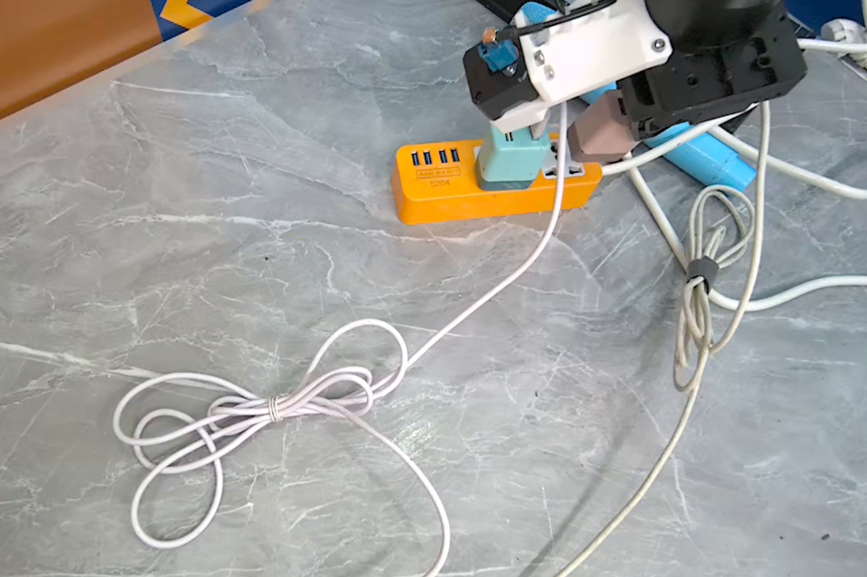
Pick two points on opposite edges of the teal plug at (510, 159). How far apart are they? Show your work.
True size ≈ 4.8 cm
Edges: (477, 159), (546, 159)
Apparent size = 546 - 477 = 69 px
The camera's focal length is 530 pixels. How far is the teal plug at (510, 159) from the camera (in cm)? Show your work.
Depth = focal length * true size / apparent size = 530 * 4.8 / 69 = 36.9 cm
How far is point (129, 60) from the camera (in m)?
0.479
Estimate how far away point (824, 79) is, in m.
0.509
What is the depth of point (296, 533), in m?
0.332
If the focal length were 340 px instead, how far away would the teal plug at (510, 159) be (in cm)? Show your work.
Depth = focal length * true size / apparent size = 340 * 4.8 / 69 = 23.7 cm
